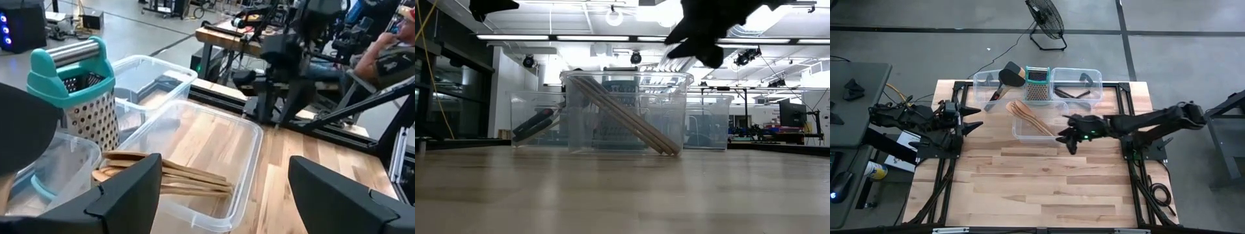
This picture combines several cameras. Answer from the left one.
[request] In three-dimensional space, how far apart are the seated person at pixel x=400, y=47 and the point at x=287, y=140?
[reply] Approximately 1.7 m
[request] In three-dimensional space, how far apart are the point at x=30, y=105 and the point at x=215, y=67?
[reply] Approximately 2.2 m
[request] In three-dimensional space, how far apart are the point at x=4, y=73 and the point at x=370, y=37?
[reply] Approximately 3.3 m
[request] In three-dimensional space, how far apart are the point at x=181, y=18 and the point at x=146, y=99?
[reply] Approximately 5.4 m
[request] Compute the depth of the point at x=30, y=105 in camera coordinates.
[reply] Approximately 0.3 m
